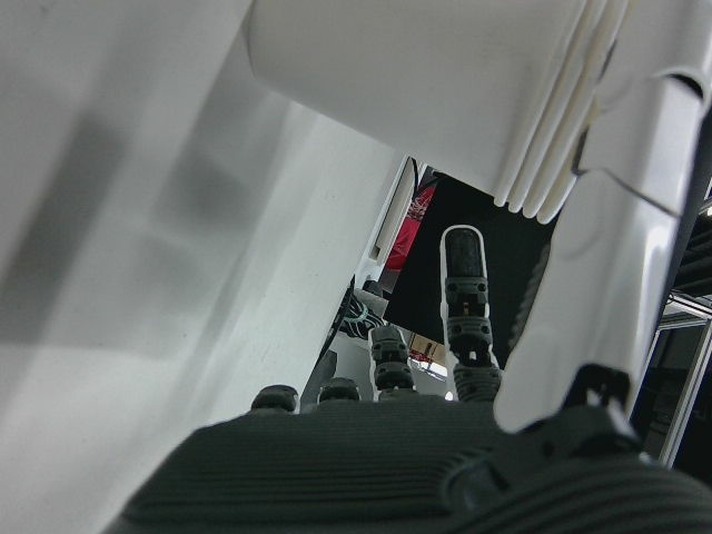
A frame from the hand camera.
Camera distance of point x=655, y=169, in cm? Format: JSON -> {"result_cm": 8.0}
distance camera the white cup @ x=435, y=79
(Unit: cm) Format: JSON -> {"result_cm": 16.3}
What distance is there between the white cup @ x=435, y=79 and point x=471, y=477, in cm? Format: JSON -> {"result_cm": 12.3}
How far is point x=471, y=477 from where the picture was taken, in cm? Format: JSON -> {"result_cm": 8.4}
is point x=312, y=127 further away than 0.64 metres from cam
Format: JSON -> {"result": false}
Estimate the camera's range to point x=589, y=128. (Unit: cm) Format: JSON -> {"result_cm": 8.7}
